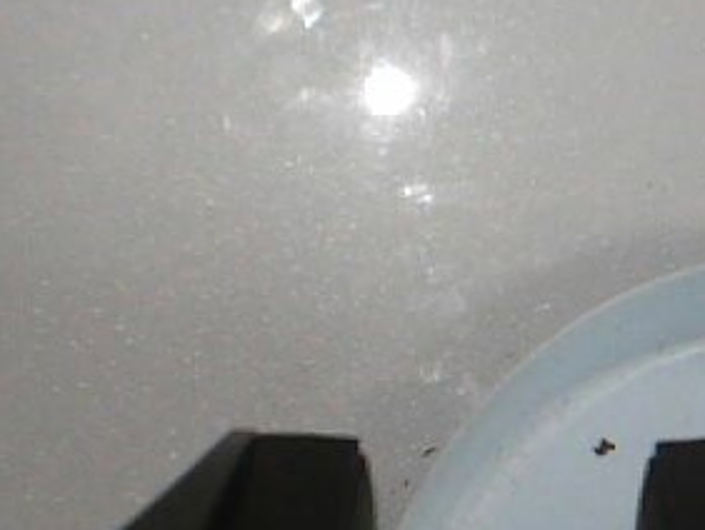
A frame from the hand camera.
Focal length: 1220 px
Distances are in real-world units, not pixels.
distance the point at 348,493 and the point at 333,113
~0.174 metres
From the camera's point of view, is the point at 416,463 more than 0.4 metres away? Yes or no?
No
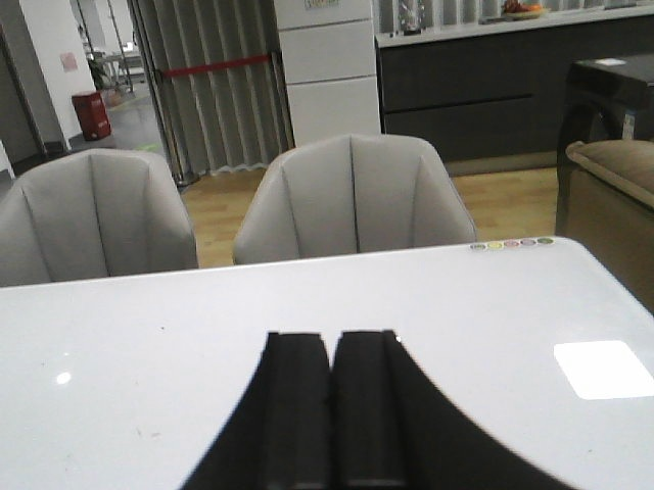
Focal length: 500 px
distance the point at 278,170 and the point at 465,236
~0.399 metres
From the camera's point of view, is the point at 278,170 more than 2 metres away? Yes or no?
No
